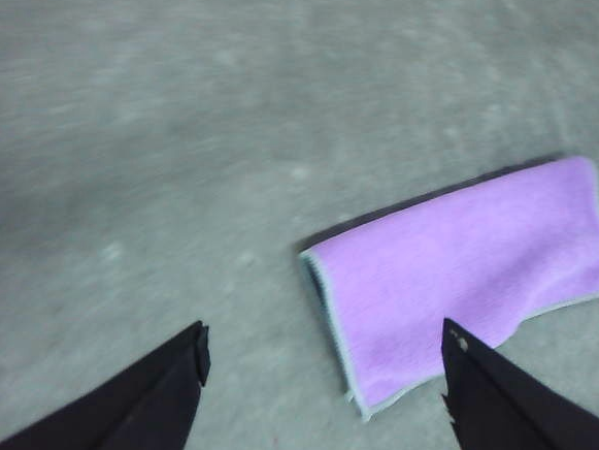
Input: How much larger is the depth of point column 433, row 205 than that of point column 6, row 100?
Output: About 5.8 centimeters further away.
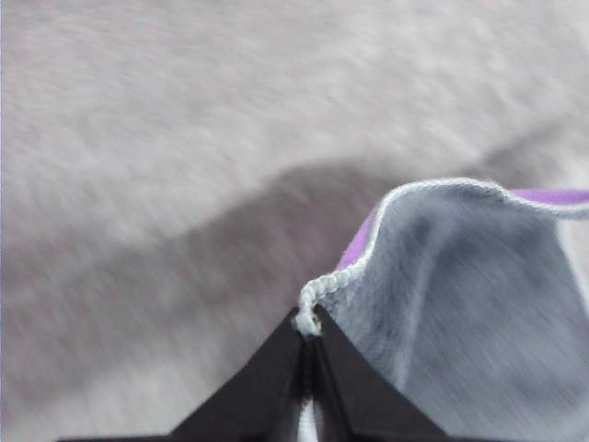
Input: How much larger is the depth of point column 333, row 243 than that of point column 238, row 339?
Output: About 2.8 centimeters further away.
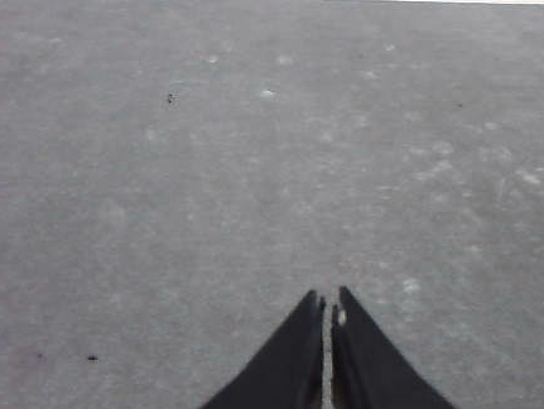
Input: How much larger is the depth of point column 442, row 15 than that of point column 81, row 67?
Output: About 15.6 centimeters further away.
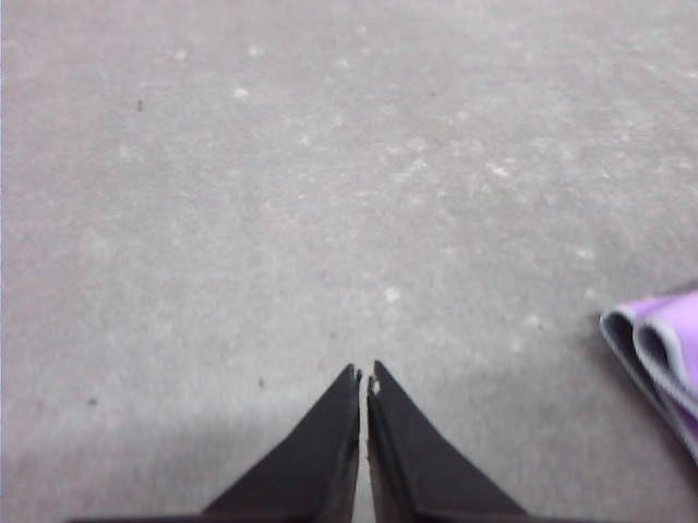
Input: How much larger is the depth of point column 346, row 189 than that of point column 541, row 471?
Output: About 12.2 centimeters further away.
